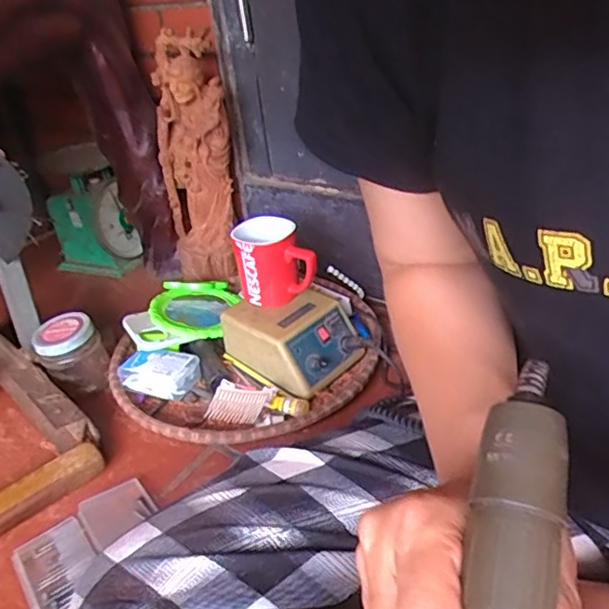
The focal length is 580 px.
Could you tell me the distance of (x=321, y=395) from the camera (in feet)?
2.23

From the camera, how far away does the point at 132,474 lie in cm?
60.9

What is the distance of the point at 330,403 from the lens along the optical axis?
652 mm

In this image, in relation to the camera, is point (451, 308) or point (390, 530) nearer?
point (390, 530)

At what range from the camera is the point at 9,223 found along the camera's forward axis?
2.049ft

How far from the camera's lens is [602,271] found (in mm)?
209

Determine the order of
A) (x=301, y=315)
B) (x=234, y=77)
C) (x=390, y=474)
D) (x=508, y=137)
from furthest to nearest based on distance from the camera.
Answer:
1. (x=234, y=77)
2. (x=301, y=315)
3. (x=390, y=474)
4. (x=508, y=137)

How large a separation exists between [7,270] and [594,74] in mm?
633

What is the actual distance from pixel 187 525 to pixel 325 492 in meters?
0.09

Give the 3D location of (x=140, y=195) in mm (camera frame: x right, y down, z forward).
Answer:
(-251, -167, 887)

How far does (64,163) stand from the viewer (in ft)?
3.22

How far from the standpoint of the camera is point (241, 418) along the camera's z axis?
0.64 meters

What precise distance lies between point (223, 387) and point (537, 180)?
522mm

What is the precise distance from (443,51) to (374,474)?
0.28 metres

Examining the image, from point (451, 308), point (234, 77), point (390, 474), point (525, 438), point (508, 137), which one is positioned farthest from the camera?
point (234, 77)

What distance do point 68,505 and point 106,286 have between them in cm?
44.1

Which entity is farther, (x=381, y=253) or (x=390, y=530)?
(x=381, y=253)

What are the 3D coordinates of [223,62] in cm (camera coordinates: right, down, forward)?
(-11.1, -33.2, 79.8)

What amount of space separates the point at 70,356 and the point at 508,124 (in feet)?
1.96

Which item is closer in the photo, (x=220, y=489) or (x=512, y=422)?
(x=512, y=422)

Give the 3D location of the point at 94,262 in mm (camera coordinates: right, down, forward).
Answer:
(-364, -73, 1007)

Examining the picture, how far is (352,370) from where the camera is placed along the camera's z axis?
0.71m

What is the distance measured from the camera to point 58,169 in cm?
96.3
